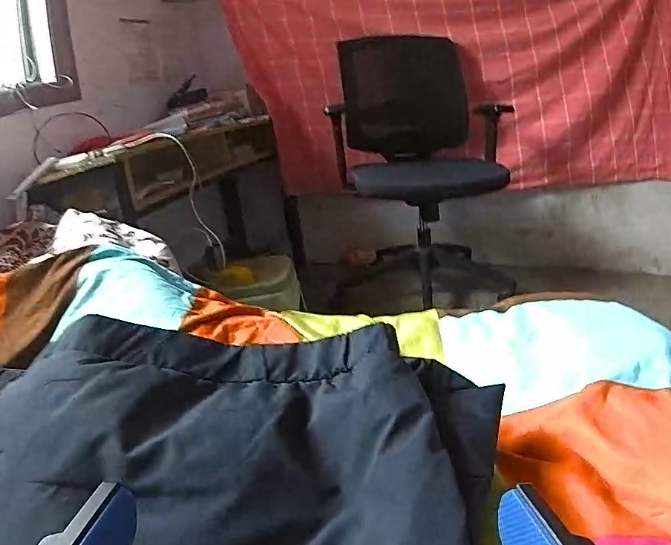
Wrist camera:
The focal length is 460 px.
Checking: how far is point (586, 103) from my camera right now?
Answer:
Around 60.2 inches
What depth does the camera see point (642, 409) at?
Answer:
Around 13.6 inches
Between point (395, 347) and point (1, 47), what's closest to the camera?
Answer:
Point (395, 347)
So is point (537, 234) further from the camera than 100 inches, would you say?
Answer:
No
